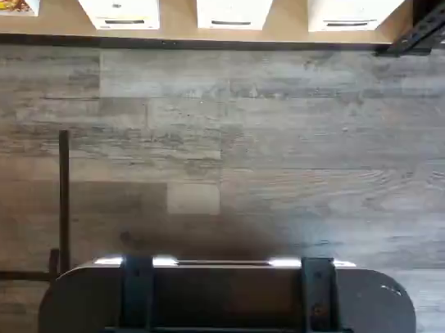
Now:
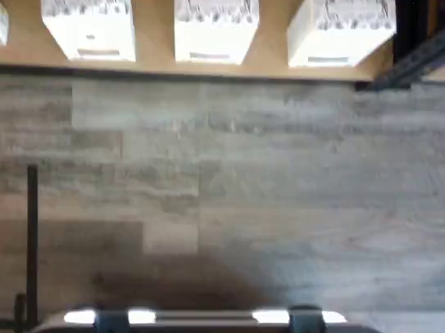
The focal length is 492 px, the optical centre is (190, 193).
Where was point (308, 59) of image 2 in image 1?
[328, 23]
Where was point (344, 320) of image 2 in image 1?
[354, 265]
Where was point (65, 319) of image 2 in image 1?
[95, 262]
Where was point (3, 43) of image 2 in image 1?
[35, 15]
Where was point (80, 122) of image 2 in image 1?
[108, 90]
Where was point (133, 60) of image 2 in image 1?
[157, 28]
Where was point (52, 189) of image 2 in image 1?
[82, 153]
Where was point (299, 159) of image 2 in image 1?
[318, 123]
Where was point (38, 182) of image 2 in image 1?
[69, 147]
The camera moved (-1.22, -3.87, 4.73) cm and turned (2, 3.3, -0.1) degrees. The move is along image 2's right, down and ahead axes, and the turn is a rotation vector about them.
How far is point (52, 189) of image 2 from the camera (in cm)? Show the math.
Same point in image 1: (82, 153)
Lens distortion: small
With the camera's turn undone = (82, 153) rotated by (-2, -3.3, 0.1) degrees = (52, 170)
Parallax in y = 170 - 189 = -19 px
Pixels from centre = 170 - 193 = -23 px
Depth = (focal length · move down - pixels from centre · move ahead) / parallax = (492 · (-3.87) - (-23) · 4.73) / (-19) = (-1904.04 - (-108.79)) / (-19) = -1795.25 / (-19) = 94.5 cm
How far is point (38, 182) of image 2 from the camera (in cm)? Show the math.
Same point in image 1: (69, 147)
Lens distortion: small
With the camera's turn undone = (69, 147) rotated by (-2, -3.3, 0.1) degrees = (39, 163)
Parallax in y = 163 - 182 = -19 px
Pixels from centre = 163 - 193 = -30 px
Depth = (focal length · move down - pixels from centre · move ahead) / parallax = (492 · (-3.87) - (-30) · 4.73) / (-19) = (-1904.04 - (-141.9)) / (-19) = -1762.14 / (-19) = 92.7 cm
